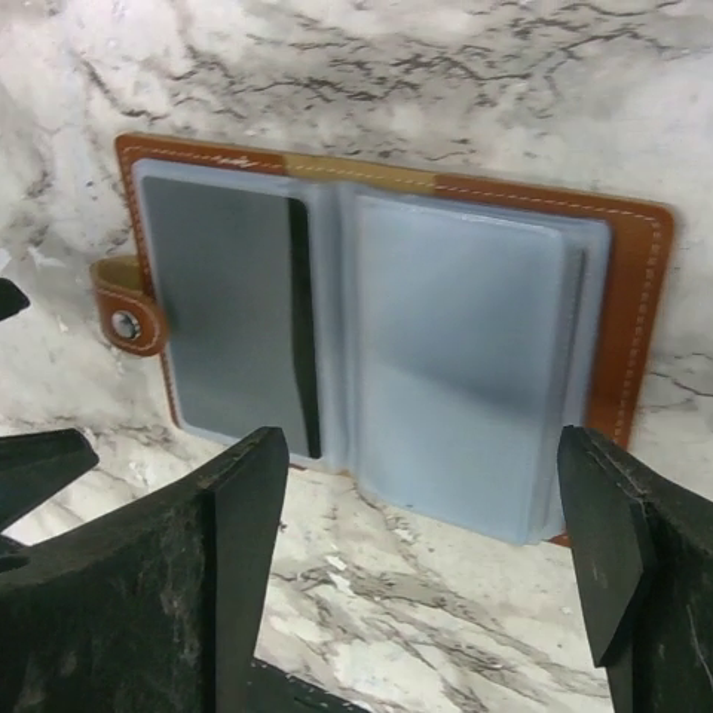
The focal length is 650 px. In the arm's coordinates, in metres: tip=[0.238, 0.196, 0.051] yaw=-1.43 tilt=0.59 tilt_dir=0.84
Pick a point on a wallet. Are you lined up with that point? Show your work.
Wallet: at (394, 311)
Spot straight below the gripper: (465, 391)
Offset right in the picture ≈ -0.019 m
Offset up in the picture ≈ 0.020 m
Picture right, in the arm's axes = (cos(yaw), sin(yaw)) = (cos(-1.43), sin(-1.43)) = (0.140, -0.990)
Picture up, in the arm's axes = (-sin(yaw), cos(yaw)) = (0.990, 0.140)
Move = offset right * picture right + offset up * picture up = -0.019 * (0.140, -0.990) + 0.020 * (0.990, 0.140) = (0.017, 0.022) m
Goal = tip + move = (0.238, 0.196) + (0.017, 0.022) = (0.255, 0.218) m
Distance to move = sqrt(0.017^2 + 0.022^2) = 0.028 m
Lined up (within 0.02 m)? 0.028 >= 0.02, so no
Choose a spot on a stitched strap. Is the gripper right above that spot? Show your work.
Stitched strap: at (131, 315)
Spot straight below the gripper: (465, 391)
Offset right in the picture ≈ -0.107 m
Offset up in the picture ≈ 0.010 m
Picture right, in the arm's axes = (cos(yaw), sin(yaw)) = (cos(-1.43), sin(-1.43)) = (0.140, -0.990)
Picture up, in the arm's axes = (-sin(yaw), cos(yaw)) = (0.990, 0.140)
Move = offset right * picture right + offset up * picture up = -0.107 * (0.140, -0.990) + 0.010 * (0.990, 0.140) = (-0.005, 0.107) m
Goal = tip + move = (0.238, 0.196) + (-0.005, 0.107) = (0.233, 0.303) m
Distance to move = sqrt((-0.005)^2 + 0.107^2) = 0.107 m
Lined up (within 0.02 m)? 0.107 >= 0.02, so no
